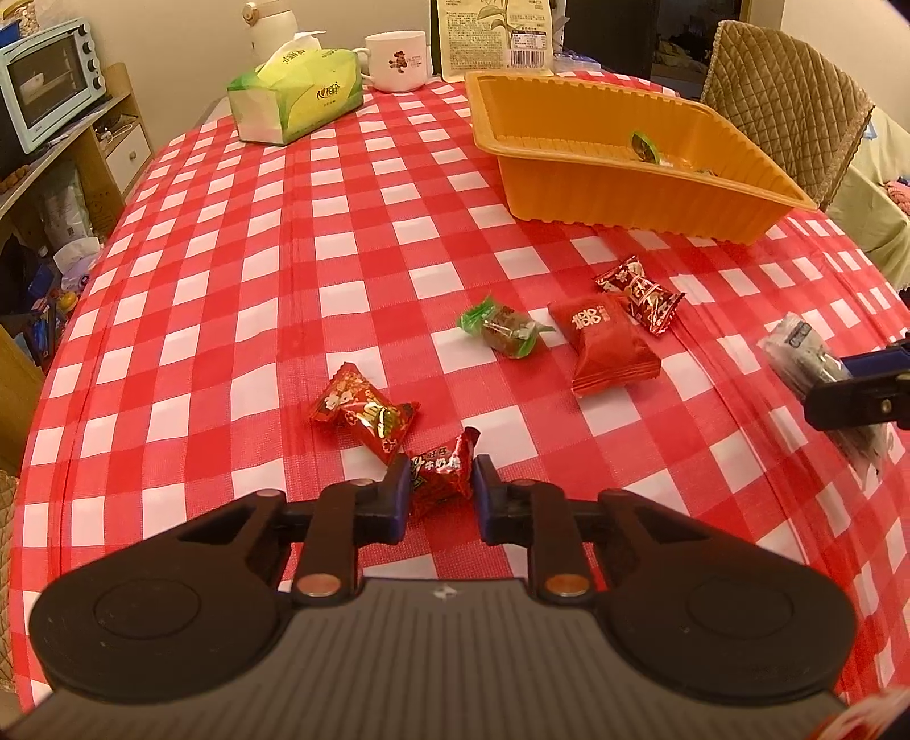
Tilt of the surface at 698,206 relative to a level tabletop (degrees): 73
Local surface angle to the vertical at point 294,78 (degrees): 52
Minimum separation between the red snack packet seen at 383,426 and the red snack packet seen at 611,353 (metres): 0.071
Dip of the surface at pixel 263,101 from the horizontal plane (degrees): 88
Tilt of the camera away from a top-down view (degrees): 36
